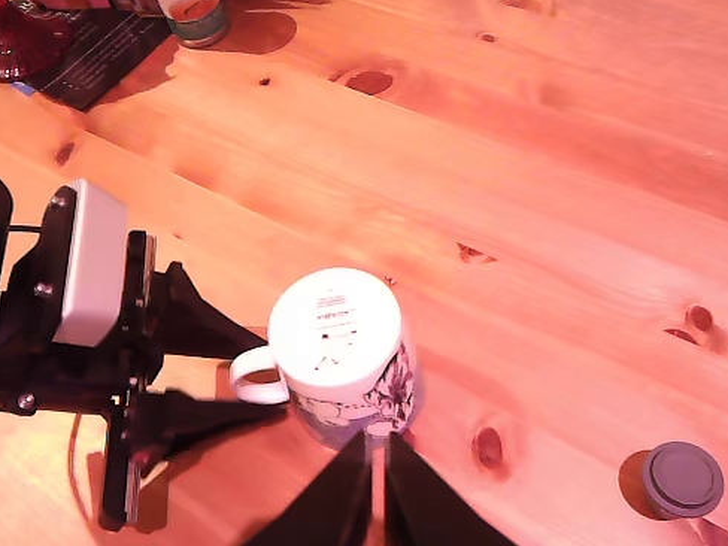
Euclidean distance point (321,419) to the coffee capsule located at (683,478) - 7.2 inches
distance from camera to the coffee capsule located at (683,478) - 12.6 inches
point (431,237) distance to camera - 18.4 inches
farther one between point (672,108) and point (321,419) - point (672,108)
point (161,166) range from camera - 21.6 inches
point (214,212) distance from lens - 20.2 inches
